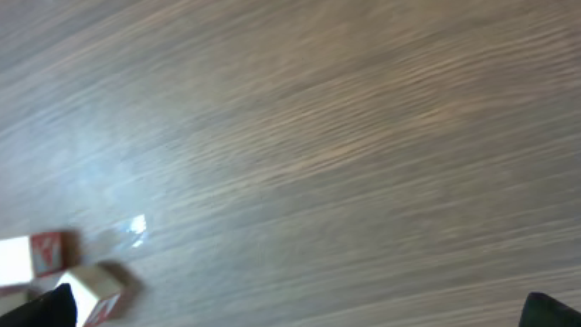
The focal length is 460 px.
point-to-point distance point (305, 239)–point (187, 280) (inches): 3
depth at point (298, 27) (inches): 11
point (284, 201) depth estimate (inches): 11
point (479, 288) vs point (109, 200) closest: point (479, 288)
point-to-point distance point (284, 201)–point (109, 200) (inches): 5
depth reading for point (233, 55) (inches): 12
measured depth of point (305, 239) (inches): 11
distance from camera to point (187, 280) (inches): 12
